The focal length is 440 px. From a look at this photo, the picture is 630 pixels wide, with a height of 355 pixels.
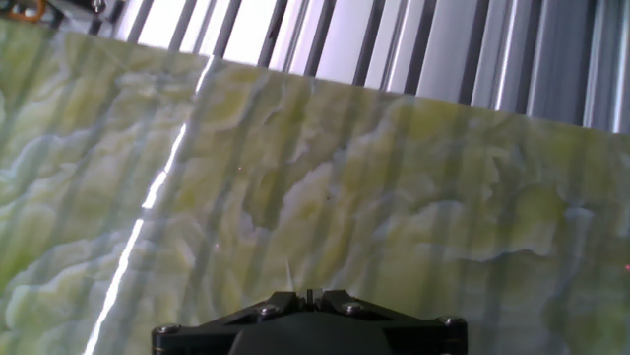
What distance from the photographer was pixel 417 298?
0.296 m

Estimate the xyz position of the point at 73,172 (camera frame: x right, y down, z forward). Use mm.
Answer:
(-194, -1, 355)

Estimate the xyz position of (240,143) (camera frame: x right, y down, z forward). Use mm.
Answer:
(-60, -23, 343)

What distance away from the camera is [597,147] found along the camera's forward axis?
30.7cm

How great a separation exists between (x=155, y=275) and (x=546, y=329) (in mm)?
266

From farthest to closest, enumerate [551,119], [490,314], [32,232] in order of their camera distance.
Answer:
[32,232]
[551,119]
[490,314]

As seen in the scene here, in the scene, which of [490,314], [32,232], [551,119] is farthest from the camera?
[32,232]

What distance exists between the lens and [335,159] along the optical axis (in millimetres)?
330

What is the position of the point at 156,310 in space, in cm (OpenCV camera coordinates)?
(-11.5, 9.7, 31.7)

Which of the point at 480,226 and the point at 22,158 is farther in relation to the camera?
the point at 22,158

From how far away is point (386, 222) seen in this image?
0.312 metres

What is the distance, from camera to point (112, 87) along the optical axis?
1.221ft

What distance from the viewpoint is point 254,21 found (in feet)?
1.226

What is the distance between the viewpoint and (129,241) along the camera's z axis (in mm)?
333

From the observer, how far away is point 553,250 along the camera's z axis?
29.3 cm

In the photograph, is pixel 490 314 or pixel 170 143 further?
pixel 170 143

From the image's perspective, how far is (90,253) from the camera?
0.335 meters

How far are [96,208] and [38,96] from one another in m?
0.120

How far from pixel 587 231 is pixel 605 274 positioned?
29 millimetres

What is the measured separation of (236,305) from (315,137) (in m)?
0.133

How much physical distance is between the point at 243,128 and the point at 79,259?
0.157 meters

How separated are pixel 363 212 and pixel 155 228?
6.14 inches
